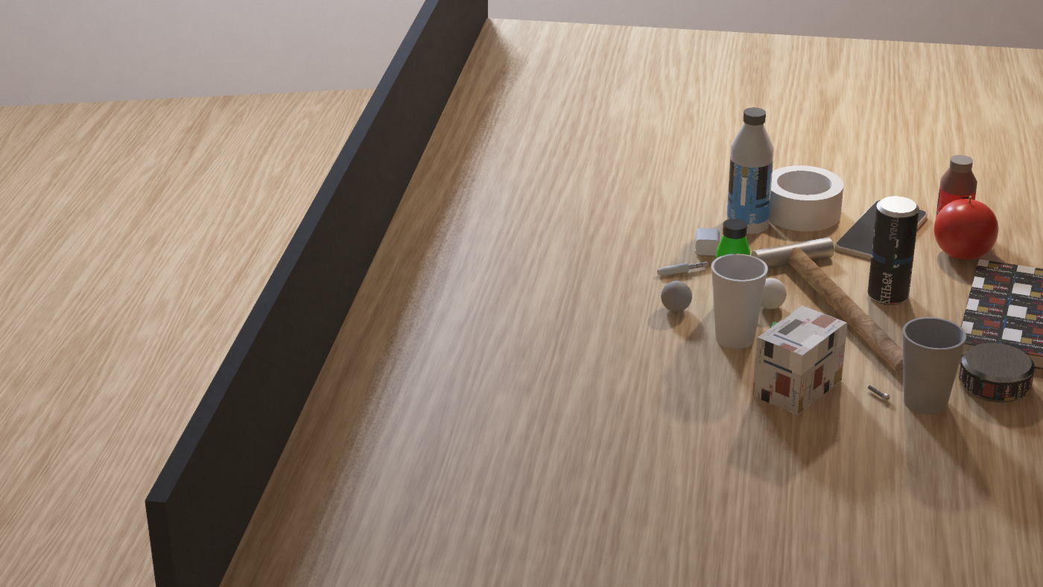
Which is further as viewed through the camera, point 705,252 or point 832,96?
point 832,96

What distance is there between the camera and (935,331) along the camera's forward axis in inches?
85.15

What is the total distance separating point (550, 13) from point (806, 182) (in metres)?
2.695

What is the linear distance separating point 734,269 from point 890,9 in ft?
10.631

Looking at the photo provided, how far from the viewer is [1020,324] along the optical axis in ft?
7.533

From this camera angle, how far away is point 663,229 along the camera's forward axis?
100.63 inches

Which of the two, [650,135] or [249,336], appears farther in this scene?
[650,135]

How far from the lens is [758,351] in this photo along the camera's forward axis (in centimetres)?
215.6

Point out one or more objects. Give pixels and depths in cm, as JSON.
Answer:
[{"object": "ball", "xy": [676, 296], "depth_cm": 233.5}]

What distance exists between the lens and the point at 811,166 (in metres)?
2.616

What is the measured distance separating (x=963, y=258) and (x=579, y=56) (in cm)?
87.4

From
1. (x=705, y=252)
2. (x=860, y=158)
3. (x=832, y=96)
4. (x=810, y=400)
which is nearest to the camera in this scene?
(x=810, y=400)

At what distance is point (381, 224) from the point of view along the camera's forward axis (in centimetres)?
251.9

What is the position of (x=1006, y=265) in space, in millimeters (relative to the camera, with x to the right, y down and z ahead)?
(637, -37, 2426)

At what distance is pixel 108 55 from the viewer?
5124 millimetres

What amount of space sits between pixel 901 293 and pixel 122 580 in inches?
64.85

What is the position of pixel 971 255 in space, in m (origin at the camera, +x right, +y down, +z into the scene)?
(0.596, -0.050, 2.449)

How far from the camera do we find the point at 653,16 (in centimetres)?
525.3
